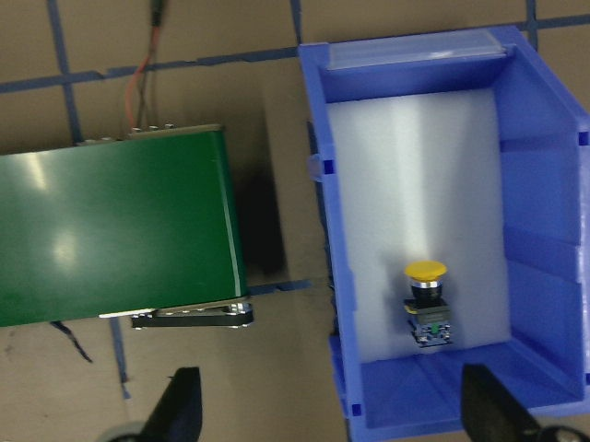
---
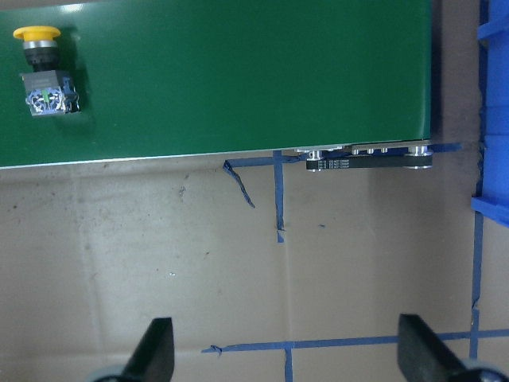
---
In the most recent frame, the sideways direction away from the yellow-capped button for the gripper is right.
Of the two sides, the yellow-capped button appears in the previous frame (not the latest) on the right.
